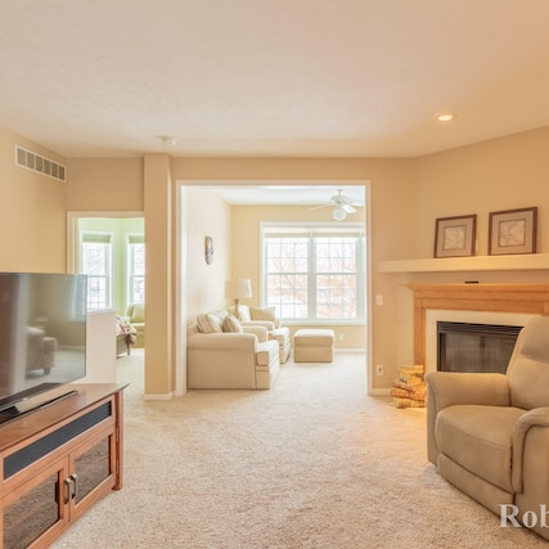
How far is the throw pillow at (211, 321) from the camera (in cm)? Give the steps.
Endpoints: (196, 323), (222, 323)
Real size ≈ 31.6 cm
Apparent size = 222 − 196 = 26 px
Focal length ≈ 430 px
Depth = focal length × real size / apparent size = 430 × 31.6 / 26 = 522.6 cm
